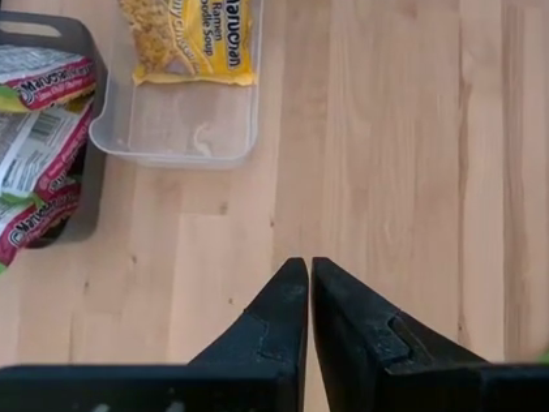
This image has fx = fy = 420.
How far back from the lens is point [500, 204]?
About 42.9 cm

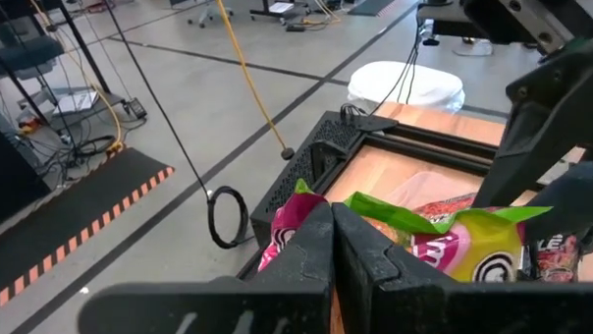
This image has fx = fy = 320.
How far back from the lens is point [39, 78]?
About 253.5 cm

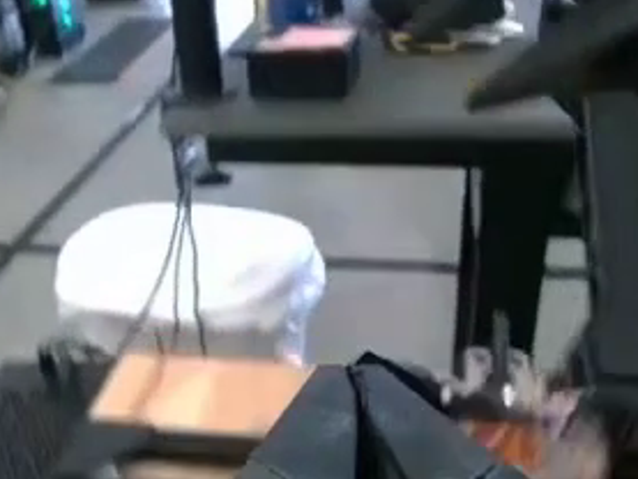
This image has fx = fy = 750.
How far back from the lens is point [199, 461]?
About 53.7 cm

